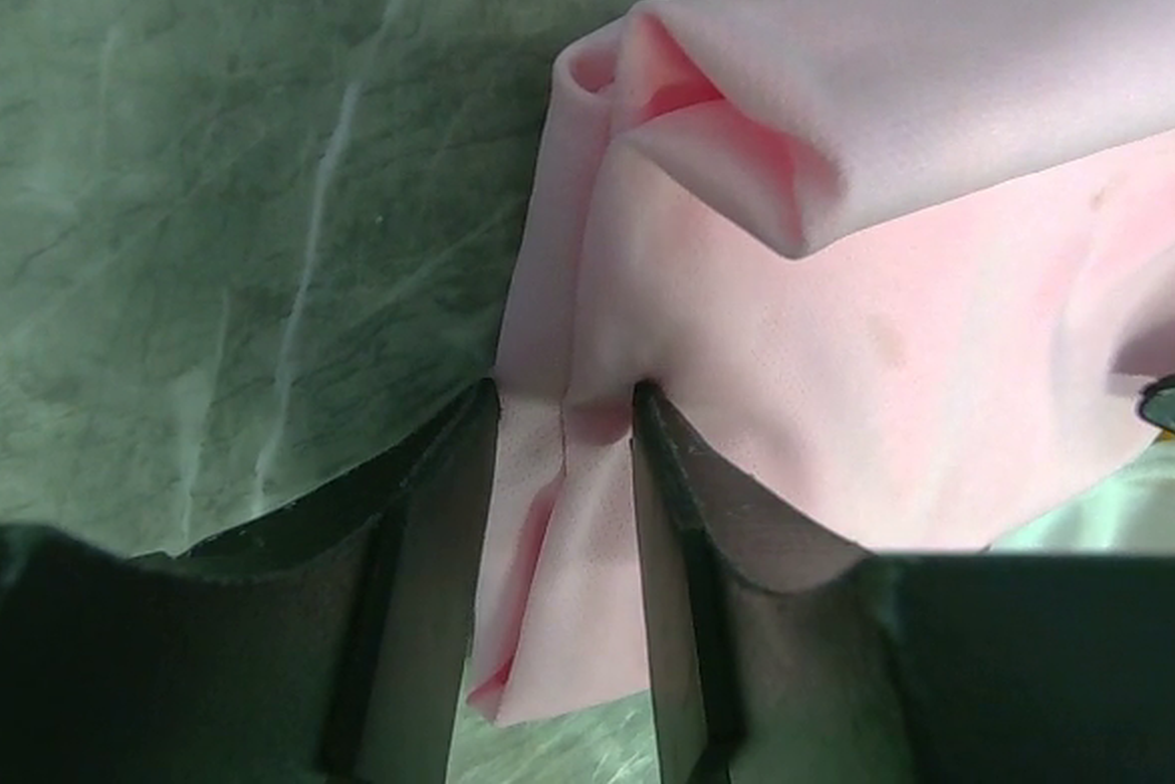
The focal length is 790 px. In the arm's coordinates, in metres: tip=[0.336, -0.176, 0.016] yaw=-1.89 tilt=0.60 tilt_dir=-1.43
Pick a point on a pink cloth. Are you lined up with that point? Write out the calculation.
Pink cloth: pixel (1019, 111)
Where the gripper would land if lowered straight down: (558, 400)
Offset right in the picture ≈ 0.063 m
Offset up in the picture ≈ 0.057 m
Picture right, in the arm's axes = (cos(yaw), sin(yaw)) = (cos(-1.89), sin(-1.89)) = (-0.314, -0.949)
Picture up, in the arm's axes = (-sin(yaw), cos(yaw)) = (0.949, -0.314)
Move = offset right × picture right + offset up × picture up = 0.063 × (-0.314, -0.949) + 0.057 × (0.949, -0.314) = (0.034, -0.078) m
Goal = tip + move = (0.336, -0.176) + (0.034, -0.078) = (0.370, -0.254) m
Distance to move = √(0.034² + (-0.078)²) = 0.085 m
Lined up (within 0.02 m)? 0.085 ≥ 0.02, so no
